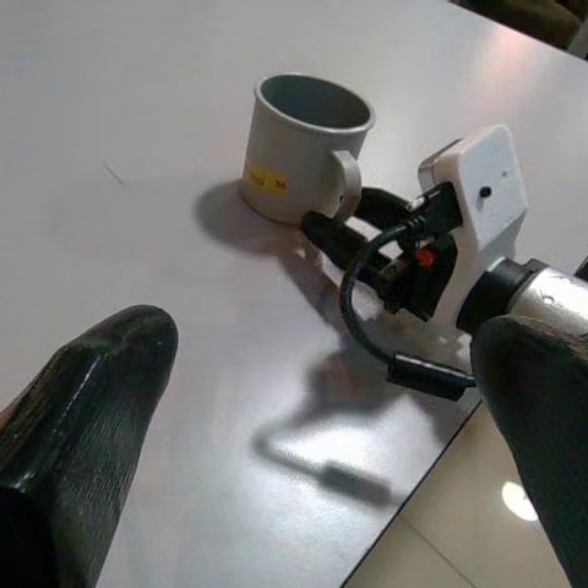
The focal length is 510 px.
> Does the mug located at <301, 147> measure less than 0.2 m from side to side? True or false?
True
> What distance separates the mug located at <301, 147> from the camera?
Its depth is about 31 cm.
